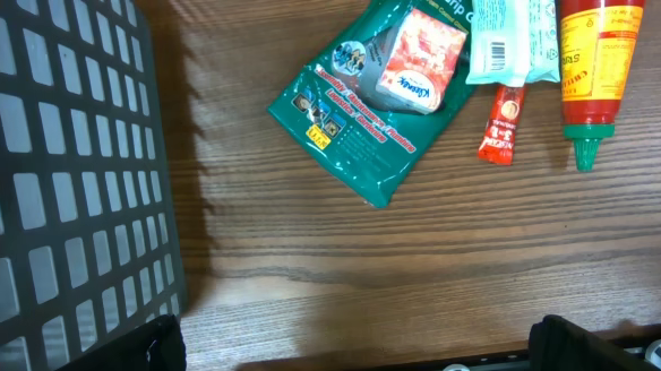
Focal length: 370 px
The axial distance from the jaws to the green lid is 24.7 centimeters.
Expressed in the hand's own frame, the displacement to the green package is 0.7 centimeters to the right, 1.0 centimeters up and 26.2 centimeters forward.
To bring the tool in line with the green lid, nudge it right.
